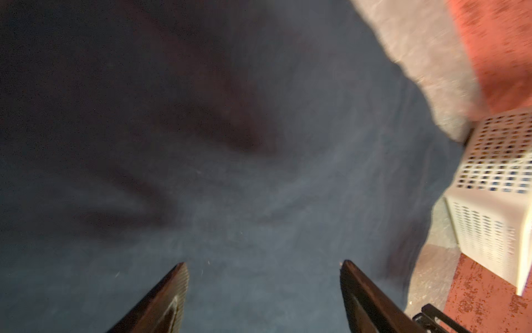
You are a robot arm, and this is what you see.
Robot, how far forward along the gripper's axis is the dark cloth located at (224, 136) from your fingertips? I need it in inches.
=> Looking down the gripper's axis, the fingertips are behind the dark cloth located at (224, 136) by 2.5 inches.
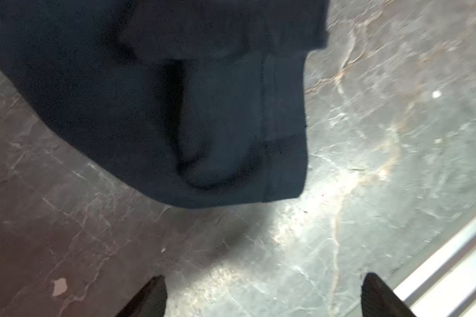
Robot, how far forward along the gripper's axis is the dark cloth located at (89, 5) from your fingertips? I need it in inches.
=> Looking down the gripper's axis, the fingertips are behind the dark cloth located at (89, 5) by 3.5 inches.
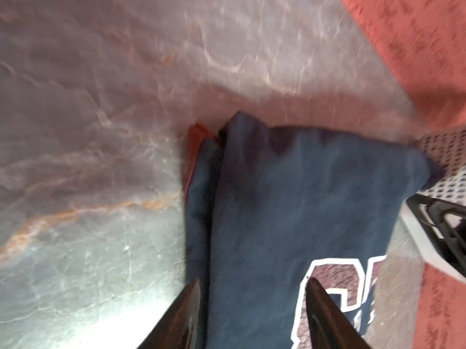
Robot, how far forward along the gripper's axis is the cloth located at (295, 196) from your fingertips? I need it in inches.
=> Looking down the gripper's axis, the fingertips are behind the cloth located at (295, 196) by 2.5 inches.
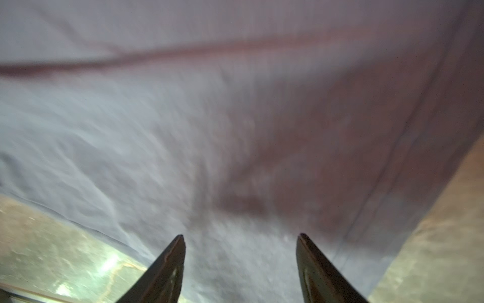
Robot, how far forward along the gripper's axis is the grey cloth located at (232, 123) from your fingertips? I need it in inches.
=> Looking down the gripper's axis, the fingertips are behind the grey cloth located at (232, 123) by 1.4 inches.
